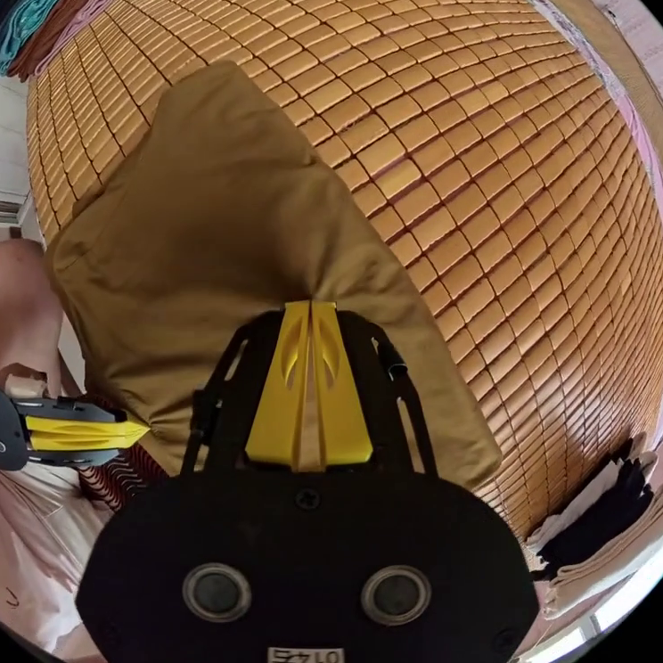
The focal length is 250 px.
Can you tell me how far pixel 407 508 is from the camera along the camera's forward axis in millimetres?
47

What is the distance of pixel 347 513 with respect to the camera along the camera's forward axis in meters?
0.05

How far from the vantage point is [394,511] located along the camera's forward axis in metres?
0.05

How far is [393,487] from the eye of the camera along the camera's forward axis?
5.1 centimetres

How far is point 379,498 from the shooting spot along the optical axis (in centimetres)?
4.9

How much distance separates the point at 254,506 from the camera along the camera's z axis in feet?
0.15
